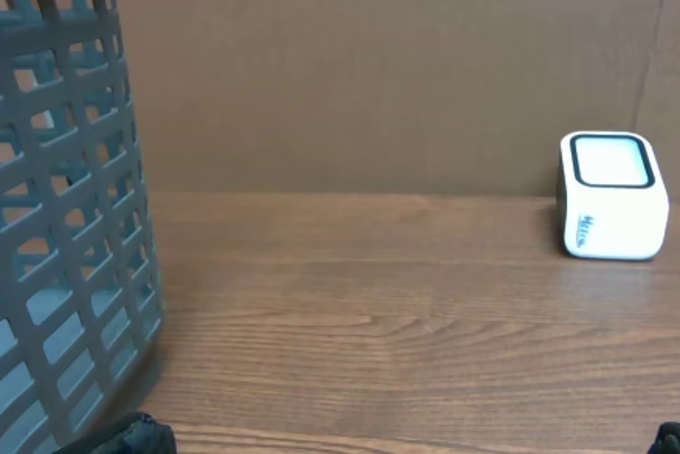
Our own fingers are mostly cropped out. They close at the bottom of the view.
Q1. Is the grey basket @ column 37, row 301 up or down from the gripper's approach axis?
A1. down

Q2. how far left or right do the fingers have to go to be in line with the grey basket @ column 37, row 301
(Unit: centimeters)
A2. left: 17.2cm

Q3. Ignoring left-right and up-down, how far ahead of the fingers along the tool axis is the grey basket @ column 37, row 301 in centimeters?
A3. approx. 13.2cm

